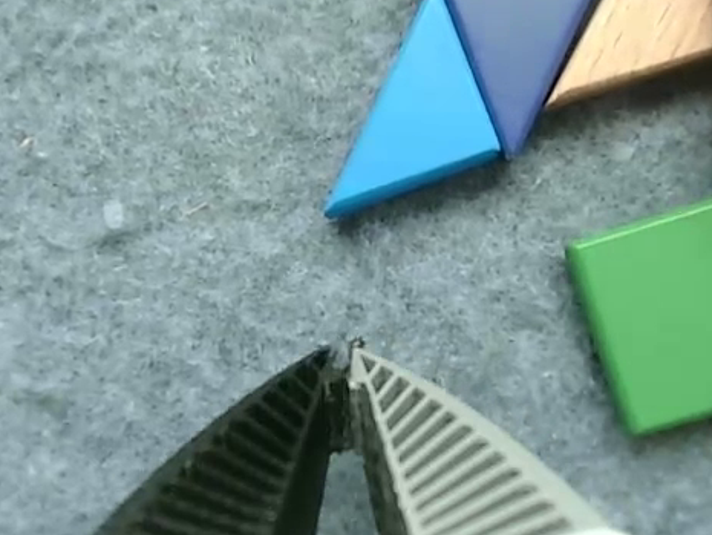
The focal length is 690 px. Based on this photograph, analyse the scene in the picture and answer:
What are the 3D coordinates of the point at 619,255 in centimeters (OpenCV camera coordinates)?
(4.6, -0.2, 11.8)

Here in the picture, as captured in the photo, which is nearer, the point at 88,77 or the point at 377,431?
the point at 377,431

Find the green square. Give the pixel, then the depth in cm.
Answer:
(694, 310), 11.6 cm

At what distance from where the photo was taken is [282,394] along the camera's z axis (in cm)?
11.5

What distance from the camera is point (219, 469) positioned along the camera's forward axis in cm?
9.6

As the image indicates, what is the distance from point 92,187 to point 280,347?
0.166ft

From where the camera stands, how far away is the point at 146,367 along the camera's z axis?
0.459 ft

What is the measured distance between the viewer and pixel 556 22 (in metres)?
0.122

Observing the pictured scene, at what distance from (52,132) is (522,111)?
0.095 metres

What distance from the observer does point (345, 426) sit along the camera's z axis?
0.122m

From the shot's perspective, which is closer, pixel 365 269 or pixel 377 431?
pixel 377 431

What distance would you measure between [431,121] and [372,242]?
0.085 ft

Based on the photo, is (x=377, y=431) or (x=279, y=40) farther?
(x=279, y=40)

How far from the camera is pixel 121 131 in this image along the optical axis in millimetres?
143

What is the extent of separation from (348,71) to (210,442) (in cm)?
7.6

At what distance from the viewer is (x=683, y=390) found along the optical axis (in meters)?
0.115

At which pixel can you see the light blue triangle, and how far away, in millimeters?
(424, 123), 125 millimeters

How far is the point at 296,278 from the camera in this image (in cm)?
13.6

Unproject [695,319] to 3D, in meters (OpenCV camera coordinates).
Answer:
(0.058, 0.009, 0.116)
